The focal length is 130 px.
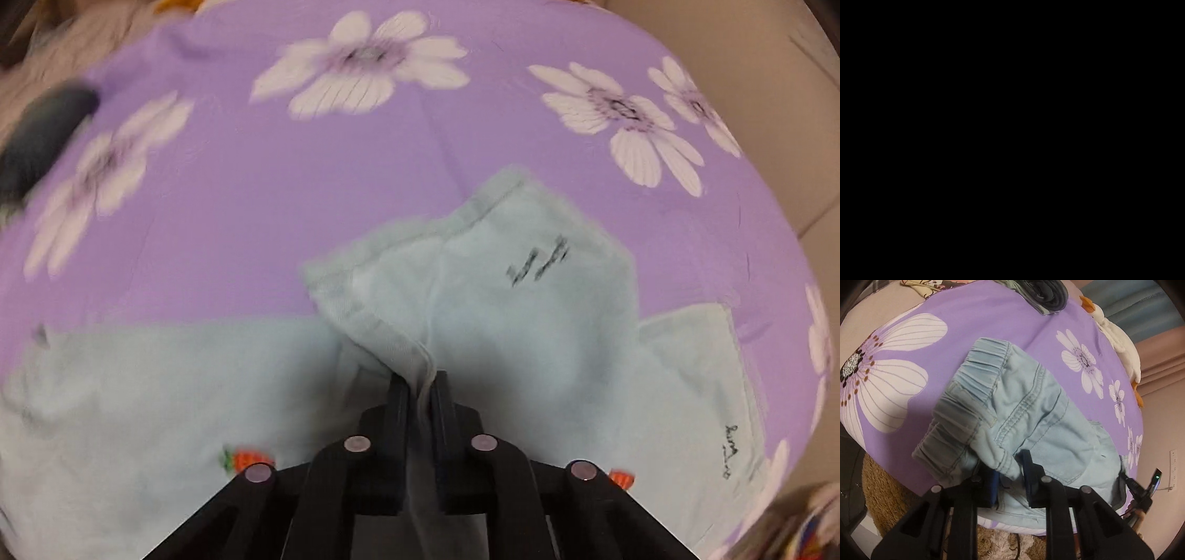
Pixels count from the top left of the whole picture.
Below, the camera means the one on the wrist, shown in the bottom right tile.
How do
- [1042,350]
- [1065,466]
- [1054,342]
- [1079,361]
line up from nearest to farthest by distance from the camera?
[1065,466] < [1042,350] < [1054,342] < [1079,361]

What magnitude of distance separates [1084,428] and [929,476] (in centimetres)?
18.5

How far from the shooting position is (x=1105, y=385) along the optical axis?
0.394m

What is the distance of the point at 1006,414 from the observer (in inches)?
4.56

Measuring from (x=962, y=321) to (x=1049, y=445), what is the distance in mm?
199

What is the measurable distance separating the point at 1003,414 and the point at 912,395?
0.089 meters

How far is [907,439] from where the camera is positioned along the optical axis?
0.292 feet

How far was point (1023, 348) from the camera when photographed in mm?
184

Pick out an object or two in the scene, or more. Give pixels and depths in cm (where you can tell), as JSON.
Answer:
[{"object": "light blue denim pants", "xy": [1034, 400], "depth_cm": 12.3}, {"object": "dark folded garment", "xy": [1046, 292]}, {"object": "brown shaggy rug", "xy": [881, 491]}, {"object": "white plush goose", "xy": [1118, 338]}, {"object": "purple flower-print bedsheet", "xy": [978, 319], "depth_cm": 15.1}]

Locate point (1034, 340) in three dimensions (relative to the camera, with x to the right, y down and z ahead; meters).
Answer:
(0.040, -0.147, 0.208)

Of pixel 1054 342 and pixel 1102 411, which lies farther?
pixel 1102 411

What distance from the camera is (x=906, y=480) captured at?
0.263ft

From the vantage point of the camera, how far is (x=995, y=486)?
0.075 metres

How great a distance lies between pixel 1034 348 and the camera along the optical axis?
20.0cm

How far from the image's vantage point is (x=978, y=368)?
105mm

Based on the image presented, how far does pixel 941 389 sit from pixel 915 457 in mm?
68

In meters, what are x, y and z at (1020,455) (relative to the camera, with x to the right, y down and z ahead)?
(0.007, 0.033, 0.120)

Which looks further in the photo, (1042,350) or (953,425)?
(1042,350)
